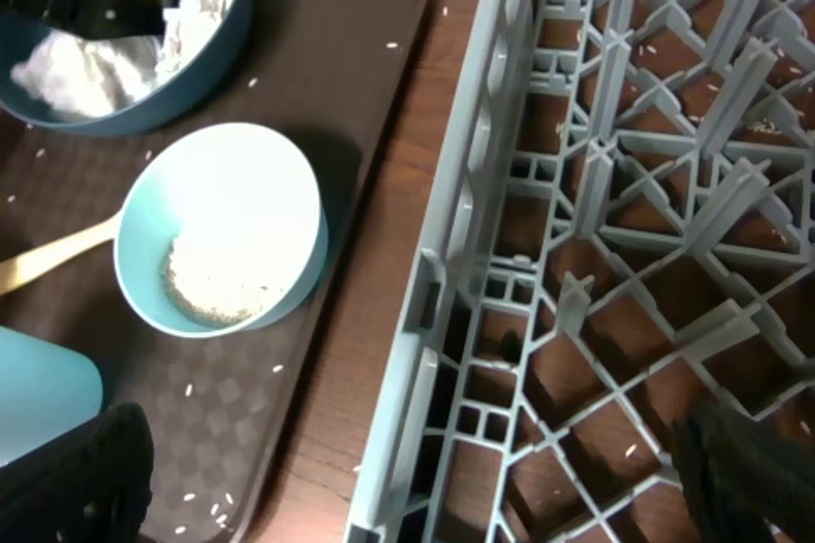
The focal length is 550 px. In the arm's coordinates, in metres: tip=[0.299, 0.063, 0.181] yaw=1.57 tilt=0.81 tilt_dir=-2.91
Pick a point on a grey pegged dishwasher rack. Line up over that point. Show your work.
Grey pegged dishwasher rack: pixel (631, 115)
Spot straight below the gripper: (490, 450)
Offset right in the image ≈ 0.084 m
Offset up in the image ≈ 0.171 m
Image right, in the arm's axes = (cos(yaw), sin(yaw)) = (cos(1.57), sin(1.57)) = (0.001, 1.000)
Image up, in the arm's axes = (-sin(yaw), cos(yaw)) = (-1.000, 0.001)
Move = offset right · image right + offset up · image up = 0.084 · (0.001, 1.000) + 0.171 · (-1.000, 0.001) = (-0.171, 0.084) m
Goal = tip + move = (0.299, 0.063) + (-0.171, 0.084) = (0.128, 0.147) m
Length of the move = √((-0.171)² + 0.084²) = 0.191 m
Lined up already (within 0.02 m)? 0.191 ≥ 0.02, so no
